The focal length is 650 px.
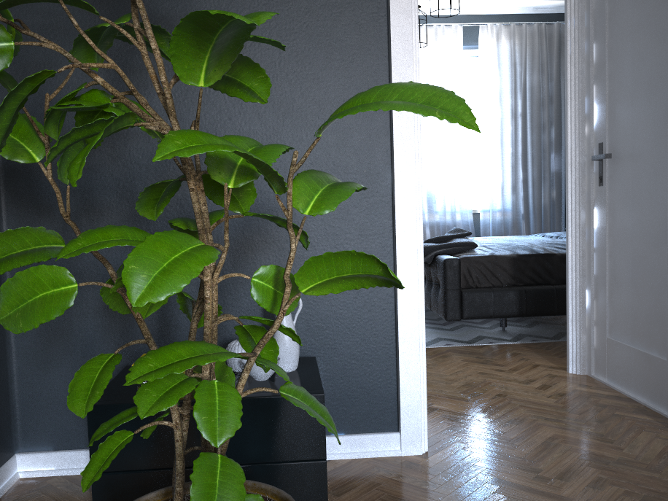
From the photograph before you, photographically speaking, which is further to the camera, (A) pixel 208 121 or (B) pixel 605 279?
(B) pixel 605 279

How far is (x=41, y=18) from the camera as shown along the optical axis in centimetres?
217

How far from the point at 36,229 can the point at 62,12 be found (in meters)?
1.17

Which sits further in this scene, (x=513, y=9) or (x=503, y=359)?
(x=513, y=9)

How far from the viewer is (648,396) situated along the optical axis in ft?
9.26

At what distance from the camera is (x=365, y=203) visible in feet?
7.56

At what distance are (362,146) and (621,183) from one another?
1415 mm

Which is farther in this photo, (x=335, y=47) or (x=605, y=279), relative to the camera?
(x=605, y=279)

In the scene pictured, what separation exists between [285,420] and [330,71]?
1.20 meters

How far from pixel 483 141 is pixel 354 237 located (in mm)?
4991

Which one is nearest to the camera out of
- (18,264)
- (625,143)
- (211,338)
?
(211,338)

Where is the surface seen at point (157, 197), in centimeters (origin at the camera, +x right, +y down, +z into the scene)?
(-38, -11, 138)

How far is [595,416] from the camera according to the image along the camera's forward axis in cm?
270

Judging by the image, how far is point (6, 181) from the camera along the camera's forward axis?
2.20 metres

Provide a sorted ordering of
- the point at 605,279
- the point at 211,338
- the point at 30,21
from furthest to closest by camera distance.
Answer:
the point at 605,279, the point at 30,21, the point at 211,338

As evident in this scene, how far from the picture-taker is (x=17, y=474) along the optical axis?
222 cm

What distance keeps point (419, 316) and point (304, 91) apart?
892 mm

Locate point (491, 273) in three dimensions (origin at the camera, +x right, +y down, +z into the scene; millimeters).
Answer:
(1027, 148, 4246)

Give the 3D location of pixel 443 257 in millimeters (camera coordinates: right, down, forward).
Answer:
(710, 43, 4226)

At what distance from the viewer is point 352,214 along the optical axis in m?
2.30

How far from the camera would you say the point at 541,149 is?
6953 millimetres

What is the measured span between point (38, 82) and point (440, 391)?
2449mm

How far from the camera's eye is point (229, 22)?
1.06m
